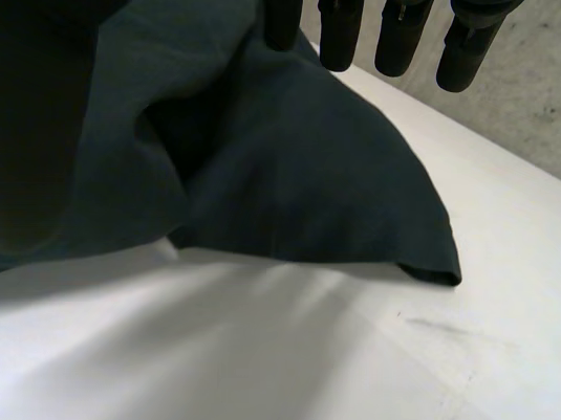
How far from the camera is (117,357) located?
178 millimetres

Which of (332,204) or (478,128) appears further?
(478,128)

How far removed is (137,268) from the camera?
21.2cm

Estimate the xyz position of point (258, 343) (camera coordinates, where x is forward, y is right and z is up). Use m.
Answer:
(0.204, -0.011, -0.066)

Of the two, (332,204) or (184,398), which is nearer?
(184,398)

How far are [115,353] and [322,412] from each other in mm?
97

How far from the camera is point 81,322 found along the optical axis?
0.18m

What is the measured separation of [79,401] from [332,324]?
5.11 inches

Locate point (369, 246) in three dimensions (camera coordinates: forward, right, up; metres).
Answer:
(0.262, 0.056, -0.023)

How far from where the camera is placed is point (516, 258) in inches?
14.31

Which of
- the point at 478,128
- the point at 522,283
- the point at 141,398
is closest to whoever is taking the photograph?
the point at 141,398

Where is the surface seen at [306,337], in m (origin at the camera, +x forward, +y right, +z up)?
(0.216, 0.014, -0.067)

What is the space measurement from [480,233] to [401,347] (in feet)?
0.64

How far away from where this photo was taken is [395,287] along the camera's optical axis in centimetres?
26.6

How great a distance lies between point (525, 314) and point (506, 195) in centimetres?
23.2

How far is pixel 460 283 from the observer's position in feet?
0.96

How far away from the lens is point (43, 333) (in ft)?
0.57

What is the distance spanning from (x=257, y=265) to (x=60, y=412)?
4.72 inches

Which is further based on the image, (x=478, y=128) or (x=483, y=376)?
(x=478, y=128)

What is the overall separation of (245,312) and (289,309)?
0.03 m

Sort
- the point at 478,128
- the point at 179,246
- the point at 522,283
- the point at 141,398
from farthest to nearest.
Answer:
the point at 478,128, the point at 522,283, the point at 179,246, the point at 141,398

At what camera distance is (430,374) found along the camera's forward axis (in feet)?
0.74

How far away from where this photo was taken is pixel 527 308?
306 mm
